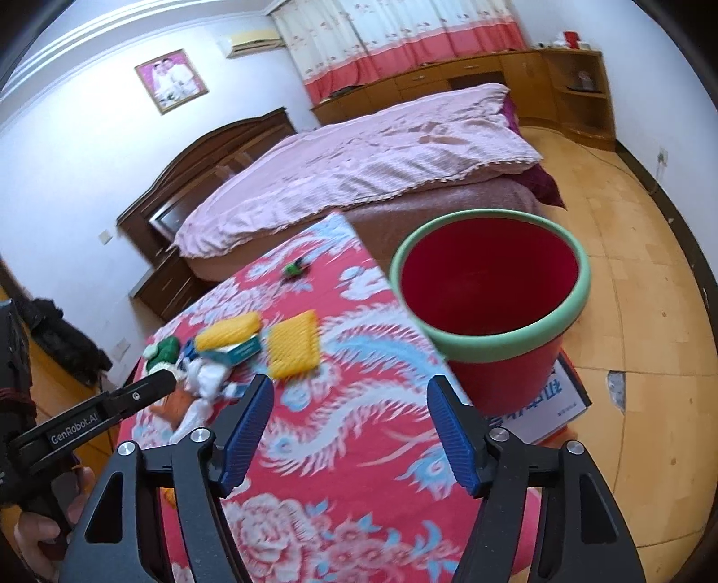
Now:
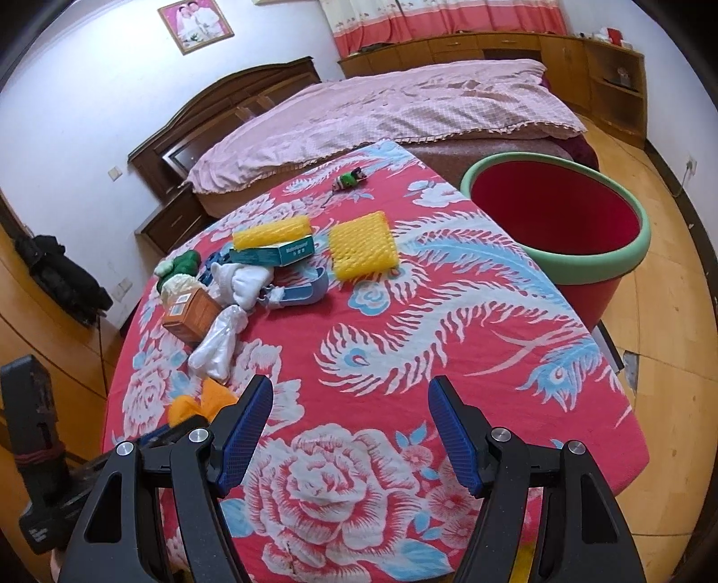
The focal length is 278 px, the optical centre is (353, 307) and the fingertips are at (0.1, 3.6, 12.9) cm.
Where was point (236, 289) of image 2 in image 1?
[201, 385]
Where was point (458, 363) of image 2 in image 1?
[353, 455]
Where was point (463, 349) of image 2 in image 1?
[358, 443]
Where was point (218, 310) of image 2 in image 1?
[191, 399]
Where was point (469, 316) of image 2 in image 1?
[366, 414]
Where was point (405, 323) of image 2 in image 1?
[318, 419]
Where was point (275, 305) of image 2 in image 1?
[230, 399]
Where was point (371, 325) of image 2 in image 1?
[295, 419]
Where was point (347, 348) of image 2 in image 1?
[278, 438]
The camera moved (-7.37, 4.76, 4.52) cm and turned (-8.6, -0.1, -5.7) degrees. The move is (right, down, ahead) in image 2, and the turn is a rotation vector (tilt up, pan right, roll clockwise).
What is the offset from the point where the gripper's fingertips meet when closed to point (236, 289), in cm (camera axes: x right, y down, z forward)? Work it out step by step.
Same point in image 1: (201, 385)
Lens distortion: too large to triangulate
Depth ~ 24.7 cm
Right of the camera ~ -11.0 cm
Down from the camera ~ -1.7 cm
Offset = (right, down, depth) - fingertips = (-11.0, -1.7, 24.7) - (0.1, 3.6, 12.9) = (-11.1, -5.3, 11.8) cm
Between the fingers? no
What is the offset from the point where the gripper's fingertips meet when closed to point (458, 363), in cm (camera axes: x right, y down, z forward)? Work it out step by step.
Same point in image 1: (353, 455)
Lens distortion: too large to triangulate
Depth ~ 15.8 cm
Right of the camera ~ 6.4 cm
Down from the camera ~ 3.5 cm
Offset = (right, down, depth) - fingertips = (6.4, 3.5, 15.8) - (0.1, 3.6, 12.9) = (6.3, -0.1, 2.9) cm
Between the fingers? no
